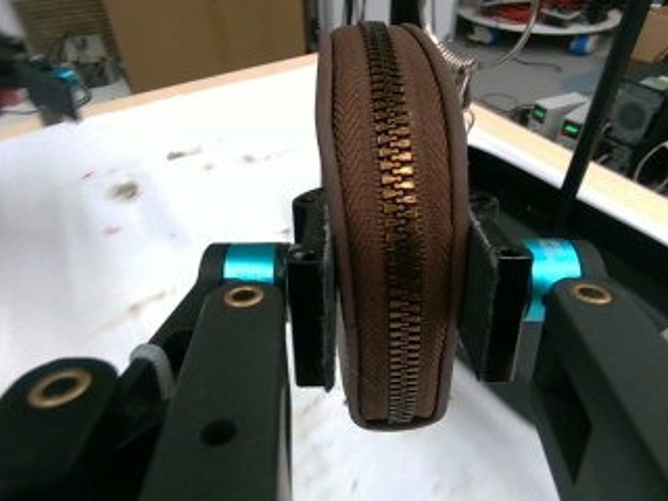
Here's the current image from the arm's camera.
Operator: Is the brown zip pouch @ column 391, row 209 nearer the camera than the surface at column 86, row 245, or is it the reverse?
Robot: brown zip pouch @ column 391, row 209
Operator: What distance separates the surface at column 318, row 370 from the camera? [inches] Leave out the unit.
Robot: 3.6
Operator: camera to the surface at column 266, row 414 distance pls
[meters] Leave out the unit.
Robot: 0.052
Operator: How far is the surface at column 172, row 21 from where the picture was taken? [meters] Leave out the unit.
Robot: 1.683
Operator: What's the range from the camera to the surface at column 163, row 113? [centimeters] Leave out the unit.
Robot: 51.8
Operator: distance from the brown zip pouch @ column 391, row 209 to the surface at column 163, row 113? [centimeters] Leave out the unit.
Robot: 49.5
